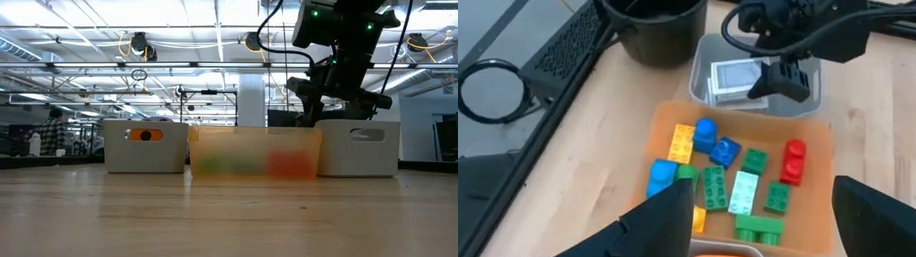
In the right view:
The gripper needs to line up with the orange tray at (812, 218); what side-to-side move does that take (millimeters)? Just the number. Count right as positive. 105
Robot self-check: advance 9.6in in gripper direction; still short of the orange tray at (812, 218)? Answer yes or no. yes
